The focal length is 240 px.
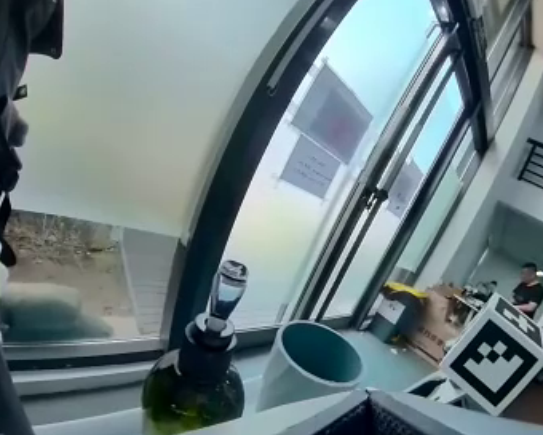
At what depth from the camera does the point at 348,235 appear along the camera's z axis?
4.687 feet

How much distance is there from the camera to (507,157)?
6.633 ft

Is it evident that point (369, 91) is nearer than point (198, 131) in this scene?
No

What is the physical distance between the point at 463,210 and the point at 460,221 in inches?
5.77

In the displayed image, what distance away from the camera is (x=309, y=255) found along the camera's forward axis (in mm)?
1425

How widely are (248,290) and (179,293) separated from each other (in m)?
0.405

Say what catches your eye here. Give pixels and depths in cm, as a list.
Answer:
- dark green bottle (198, 381): 11.4 cm

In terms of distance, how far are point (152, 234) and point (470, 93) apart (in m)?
2.454

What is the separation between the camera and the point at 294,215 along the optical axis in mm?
1236

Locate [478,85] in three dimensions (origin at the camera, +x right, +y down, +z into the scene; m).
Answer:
(1.598, -1.259, 1.485)

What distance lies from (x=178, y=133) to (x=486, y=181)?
3022 mm

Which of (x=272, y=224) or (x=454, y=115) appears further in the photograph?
(x=454, y=115)

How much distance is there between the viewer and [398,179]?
1548 mm

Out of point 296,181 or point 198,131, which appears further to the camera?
point 296,181

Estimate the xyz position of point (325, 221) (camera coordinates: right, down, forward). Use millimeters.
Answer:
(299, 18, 1370)

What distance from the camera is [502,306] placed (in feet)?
0.406

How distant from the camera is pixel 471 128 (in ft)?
6.523

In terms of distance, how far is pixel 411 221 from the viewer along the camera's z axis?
1.805 metres
